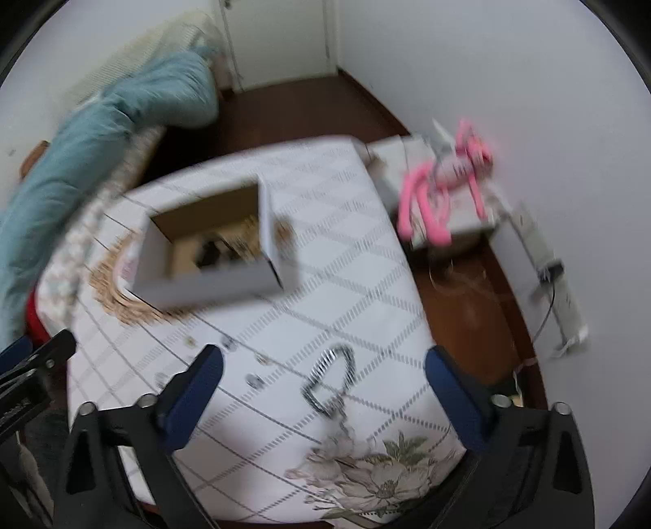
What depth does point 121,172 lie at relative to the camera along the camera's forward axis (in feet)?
1.62

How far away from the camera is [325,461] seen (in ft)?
0.67

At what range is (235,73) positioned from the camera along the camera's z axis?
151.9cm

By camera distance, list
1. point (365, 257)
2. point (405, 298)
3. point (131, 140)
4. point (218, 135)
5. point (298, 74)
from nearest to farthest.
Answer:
point (405, 298)
point (365, 257)
point (131, 140)
point (218, 135)
point (298, 74)

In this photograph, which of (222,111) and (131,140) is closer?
(131,140)

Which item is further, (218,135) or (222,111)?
(222,111)

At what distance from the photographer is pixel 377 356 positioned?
0.25 metres

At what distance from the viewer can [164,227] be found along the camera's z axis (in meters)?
0.30

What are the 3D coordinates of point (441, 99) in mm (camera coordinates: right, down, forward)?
(443, -663, 694)

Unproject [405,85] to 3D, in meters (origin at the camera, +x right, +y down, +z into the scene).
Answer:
(0.385, -0.905, 0.892)

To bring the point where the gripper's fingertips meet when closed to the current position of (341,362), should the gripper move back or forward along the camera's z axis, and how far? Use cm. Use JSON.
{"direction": "forward", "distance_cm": 12.2}

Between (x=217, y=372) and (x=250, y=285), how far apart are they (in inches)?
7.06

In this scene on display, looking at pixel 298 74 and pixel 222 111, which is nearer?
pixel 222 111

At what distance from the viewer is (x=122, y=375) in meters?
0.24

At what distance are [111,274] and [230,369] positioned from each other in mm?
295

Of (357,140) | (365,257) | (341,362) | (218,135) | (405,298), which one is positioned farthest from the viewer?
(218,135)

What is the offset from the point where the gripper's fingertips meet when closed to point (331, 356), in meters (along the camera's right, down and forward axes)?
(0.007, 0.048, 0.125)

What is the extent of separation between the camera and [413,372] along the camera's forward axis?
23.9 centimetres

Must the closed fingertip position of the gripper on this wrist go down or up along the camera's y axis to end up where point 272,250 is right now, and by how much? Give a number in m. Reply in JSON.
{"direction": "up", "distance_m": 0.063}

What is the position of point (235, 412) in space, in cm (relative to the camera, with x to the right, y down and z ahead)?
(-9.4, 14.5, 22.9)

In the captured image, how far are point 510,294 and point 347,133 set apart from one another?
109.1 centimetres

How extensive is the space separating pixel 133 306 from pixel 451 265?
2.878 ft

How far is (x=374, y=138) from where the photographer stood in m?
1.16

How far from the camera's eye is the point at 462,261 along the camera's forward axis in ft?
2.59

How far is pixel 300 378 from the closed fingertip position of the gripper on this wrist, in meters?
0.14

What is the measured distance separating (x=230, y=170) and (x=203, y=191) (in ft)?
0.21

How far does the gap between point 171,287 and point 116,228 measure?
0.31 meters
